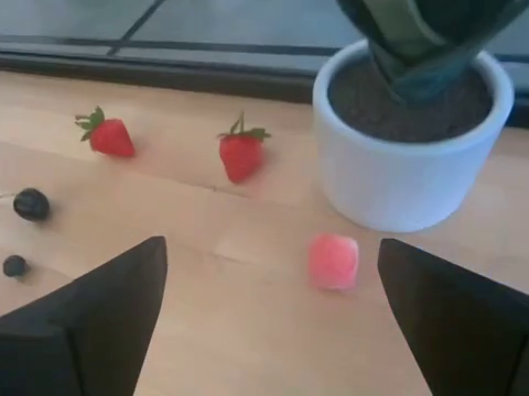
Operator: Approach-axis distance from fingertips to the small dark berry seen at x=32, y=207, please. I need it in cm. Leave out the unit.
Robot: 15.9
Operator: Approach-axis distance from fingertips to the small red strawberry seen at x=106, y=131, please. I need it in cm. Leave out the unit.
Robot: 19.9
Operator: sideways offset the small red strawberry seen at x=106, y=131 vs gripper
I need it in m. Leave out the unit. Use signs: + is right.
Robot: -0.126
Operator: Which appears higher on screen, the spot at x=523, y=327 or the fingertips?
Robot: the fingertips
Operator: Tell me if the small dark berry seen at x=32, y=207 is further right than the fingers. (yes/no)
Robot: no
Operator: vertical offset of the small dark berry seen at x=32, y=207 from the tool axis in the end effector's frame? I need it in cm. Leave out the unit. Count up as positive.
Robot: -4.8
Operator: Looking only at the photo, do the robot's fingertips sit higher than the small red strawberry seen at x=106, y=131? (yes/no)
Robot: no
